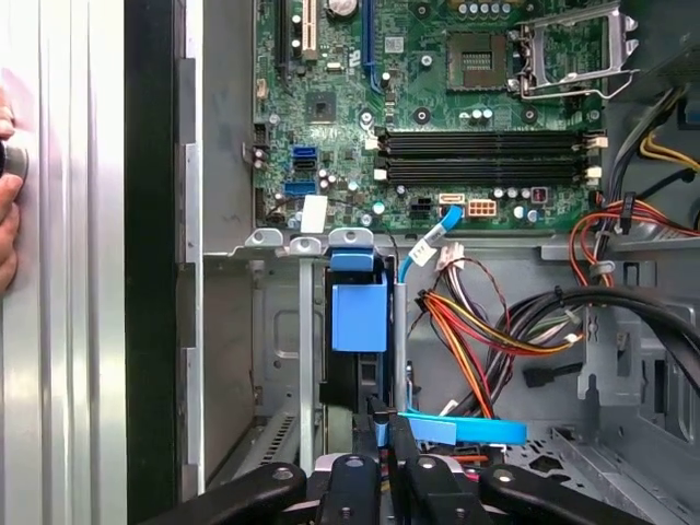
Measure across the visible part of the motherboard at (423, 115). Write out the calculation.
True size ≈ 24.3 cm
Edges: (254, 115), (603, 115)
Size in pixels = 603 - 254 = 349 px
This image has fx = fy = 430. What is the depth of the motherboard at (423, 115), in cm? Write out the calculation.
Distance from the camera = focal length × true size / size in pixels = 430 × 24.3 / 349 = 29.9 cm
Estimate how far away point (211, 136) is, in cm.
23.8
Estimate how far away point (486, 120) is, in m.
0.297
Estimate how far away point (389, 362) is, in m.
0.176
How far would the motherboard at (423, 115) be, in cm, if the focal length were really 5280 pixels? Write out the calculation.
Distance from the camera = focal length × true size / size in pixels = 5280 × 24.3 / 349 = 367.6 cm
